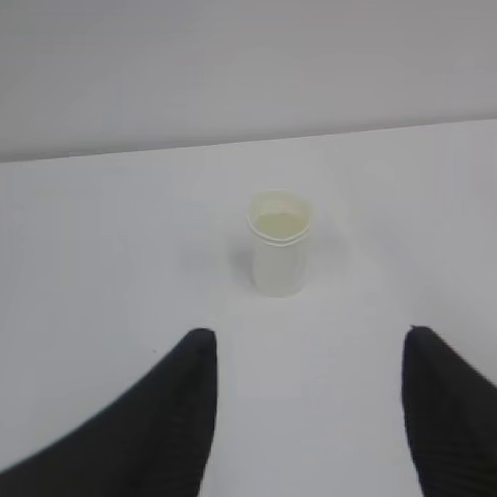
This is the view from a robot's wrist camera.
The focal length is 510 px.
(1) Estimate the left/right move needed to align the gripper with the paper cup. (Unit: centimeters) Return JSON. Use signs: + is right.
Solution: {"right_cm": -2.3}
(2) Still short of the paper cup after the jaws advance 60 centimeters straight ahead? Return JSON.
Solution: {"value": false}
